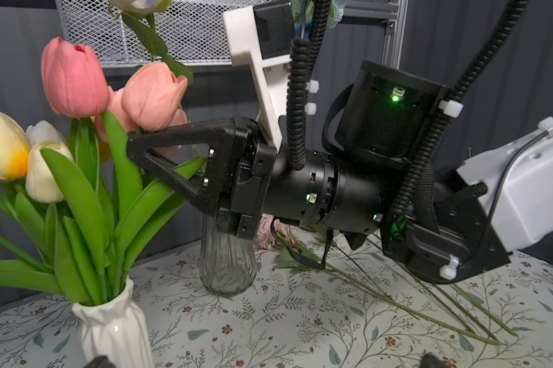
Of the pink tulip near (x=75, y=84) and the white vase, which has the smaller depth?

The pink tulip

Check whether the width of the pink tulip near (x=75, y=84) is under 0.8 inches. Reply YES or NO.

NO

